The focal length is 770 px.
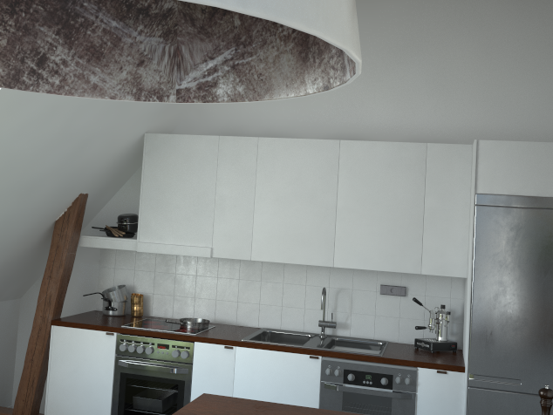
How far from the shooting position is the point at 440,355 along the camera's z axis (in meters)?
5.46

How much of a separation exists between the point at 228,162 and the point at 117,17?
443cm

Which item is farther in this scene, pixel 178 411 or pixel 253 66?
pixel 178 411

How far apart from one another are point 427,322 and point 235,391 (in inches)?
60.1

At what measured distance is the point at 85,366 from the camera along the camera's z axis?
5605 millimetres

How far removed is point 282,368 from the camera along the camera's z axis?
5313 mm

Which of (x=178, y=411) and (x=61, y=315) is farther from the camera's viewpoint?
(x=61, y=315)

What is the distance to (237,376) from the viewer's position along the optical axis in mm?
5372

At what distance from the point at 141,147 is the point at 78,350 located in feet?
5.32

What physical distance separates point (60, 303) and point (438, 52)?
3456 millimetres

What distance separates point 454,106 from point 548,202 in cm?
120

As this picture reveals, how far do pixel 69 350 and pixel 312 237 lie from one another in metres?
1.96

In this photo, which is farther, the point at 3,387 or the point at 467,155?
the point at 3,387

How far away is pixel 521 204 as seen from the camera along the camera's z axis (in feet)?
16.4

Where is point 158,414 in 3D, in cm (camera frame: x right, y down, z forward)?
(-83, 145, 548)

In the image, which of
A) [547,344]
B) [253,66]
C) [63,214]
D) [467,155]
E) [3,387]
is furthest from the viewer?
[3,387]

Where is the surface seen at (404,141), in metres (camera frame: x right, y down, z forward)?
(0.96, -0.50, 5.93)

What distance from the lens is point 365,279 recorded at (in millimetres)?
5954

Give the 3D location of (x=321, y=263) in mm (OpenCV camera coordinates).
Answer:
(314, 395, 5563)

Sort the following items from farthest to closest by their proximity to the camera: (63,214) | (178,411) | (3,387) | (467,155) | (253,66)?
(3,387) > (63,214) > (467,155) > (178,411) > (253,66)

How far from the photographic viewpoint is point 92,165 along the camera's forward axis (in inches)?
219

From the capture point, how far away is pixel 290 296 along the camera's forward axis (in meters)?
6.07

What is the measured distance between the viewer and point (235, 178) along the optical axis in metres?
5.71
